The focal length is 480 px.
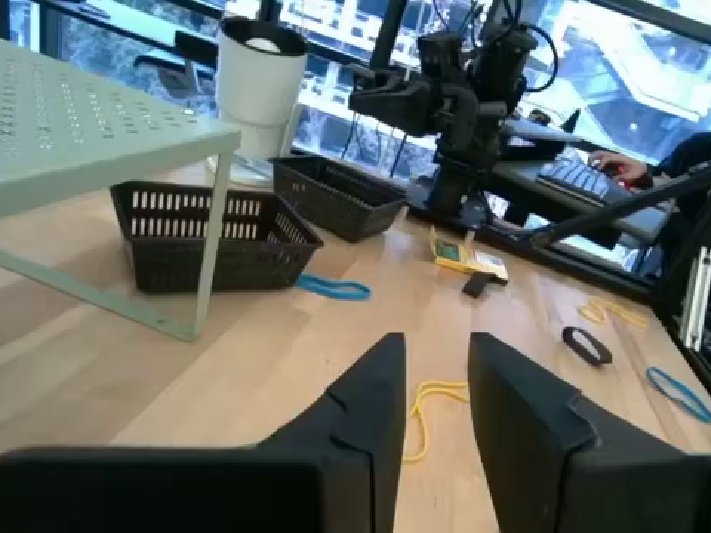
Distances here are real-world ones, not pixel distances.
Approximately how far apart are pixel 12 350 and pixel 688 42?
12.241 ft

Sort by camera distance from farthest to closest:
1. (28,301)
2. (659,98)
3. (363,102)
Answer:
(659,98) > (363,102) > (28,301)

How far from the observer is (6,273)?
361mm

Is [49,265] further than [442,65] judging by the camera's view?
No

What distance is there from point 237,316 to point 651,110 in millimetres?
3505

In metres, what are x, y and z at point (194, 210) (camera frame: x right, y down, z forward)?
(-0.148, -0.051, 0.457)

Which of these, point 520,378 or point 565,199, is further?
point 565,199

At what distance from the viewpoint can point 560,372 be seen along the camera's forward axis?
0.452 m

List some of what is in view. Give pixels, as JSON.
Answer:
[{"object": "thin yellow rubber band", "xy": [419, 399]}]

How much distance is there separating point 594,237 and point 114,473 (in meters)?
1.009

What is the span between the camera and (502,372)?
82 mm

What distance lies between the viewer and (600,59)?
9.862 feet

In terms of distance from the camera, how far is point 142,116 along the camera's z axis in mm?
261

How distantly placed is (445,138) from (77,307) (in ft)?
1.269

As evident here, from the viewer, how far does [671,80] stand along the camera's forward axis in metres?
2.938

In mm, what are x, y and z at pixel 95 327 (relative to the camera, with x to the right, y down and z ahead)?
(-175, 42, 336)

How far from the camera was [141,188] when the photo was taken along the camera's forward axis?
1.403 feet

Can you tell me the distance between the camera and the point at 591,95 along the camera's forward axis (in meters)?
3.090
